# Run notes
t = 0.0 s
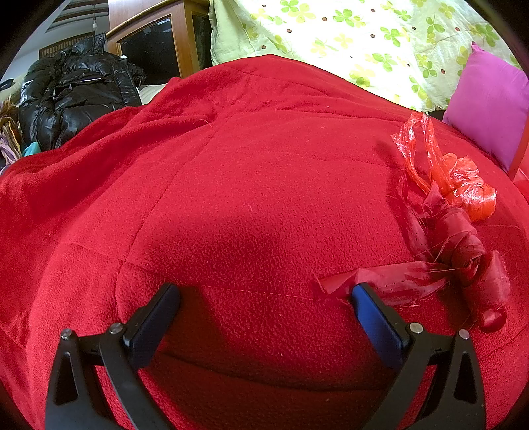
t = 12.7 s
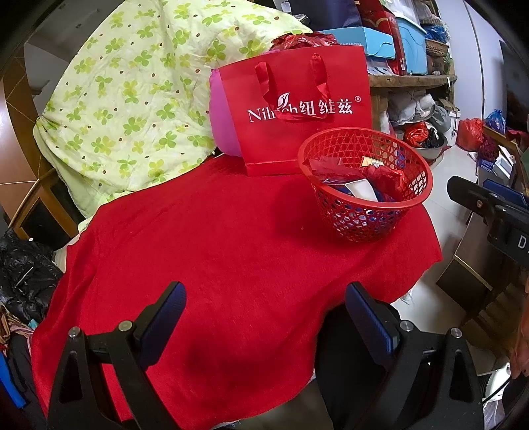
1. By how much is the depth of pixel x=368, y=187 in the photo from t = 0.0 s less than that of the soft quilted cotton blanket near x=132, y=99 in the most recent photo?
23.3 in
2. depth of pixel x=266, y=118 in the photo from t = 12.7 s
around 18.2 in
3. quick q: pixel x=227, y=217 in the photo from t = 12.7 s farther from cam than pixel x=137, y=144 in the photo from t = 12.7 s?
no
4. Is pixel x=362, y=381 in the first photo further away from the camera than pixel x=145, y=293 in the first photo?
no
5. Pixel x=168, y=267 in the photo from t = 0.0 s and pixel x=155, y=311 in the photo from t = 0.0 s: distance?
around 1.7 in
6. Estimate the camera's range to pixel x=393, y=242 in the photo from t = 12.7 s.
around 12.7 in
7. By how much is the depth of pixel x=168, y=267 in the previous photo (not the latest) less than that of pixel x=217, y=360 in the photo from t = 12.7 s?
5.5 in
